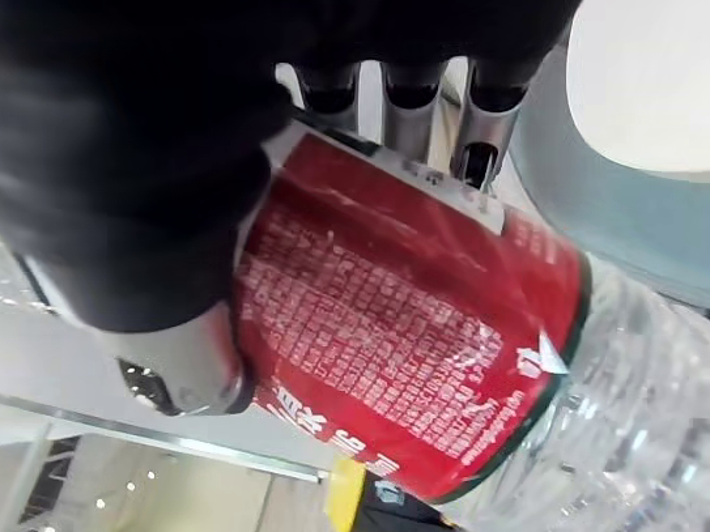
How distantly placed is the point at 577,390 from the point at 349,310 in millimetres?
45

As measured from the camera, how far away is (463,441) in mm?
76

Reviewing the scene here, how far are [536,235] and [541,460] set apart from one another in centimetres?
4.5

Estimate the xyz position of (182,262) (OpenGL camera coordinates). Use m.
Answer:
(-0.024, 0.001, -0.055)

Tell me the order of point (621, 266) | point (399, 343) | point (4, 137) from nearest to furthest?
1. point (4, 137)
2. point (399, 343)
3. point (621, 266)

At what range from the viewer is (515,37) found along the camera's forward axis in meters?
0.064

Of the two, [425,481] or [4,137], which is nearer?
[4,137]

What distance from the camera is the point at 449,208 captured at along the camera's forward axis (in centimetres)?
8.3

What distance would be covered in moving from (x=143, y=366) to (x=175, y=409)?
1.4cm

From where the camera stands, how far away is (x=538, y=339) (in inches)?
2.91

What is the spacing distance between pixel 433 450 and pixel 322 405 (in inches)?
0.93

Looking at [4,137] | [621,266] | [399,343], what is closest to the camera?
[4,137]

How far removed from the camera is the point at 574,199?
1.836 feet

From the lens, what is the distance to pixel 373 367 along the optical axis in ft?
0.245

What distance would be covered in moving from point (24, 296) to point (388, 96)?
0.094 metres

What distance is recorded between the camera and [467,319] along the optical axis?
7.4 cm

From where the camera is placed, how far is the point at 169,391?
0.237 feet

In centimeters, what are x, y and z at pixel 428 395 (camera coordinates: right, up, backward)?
(1.4, -2.5, -7.5)

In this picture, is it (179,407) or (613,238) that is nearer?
(179,407)

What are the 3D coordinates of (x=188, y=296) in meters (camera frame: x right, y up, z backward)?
(-0.025, -0.005, -0.059)

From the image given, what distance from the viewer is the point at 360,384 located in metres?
0.076

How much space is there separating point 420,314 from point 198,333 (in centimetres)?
4.0

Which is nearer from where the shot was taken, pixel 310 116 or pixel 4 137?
pixel 4 137
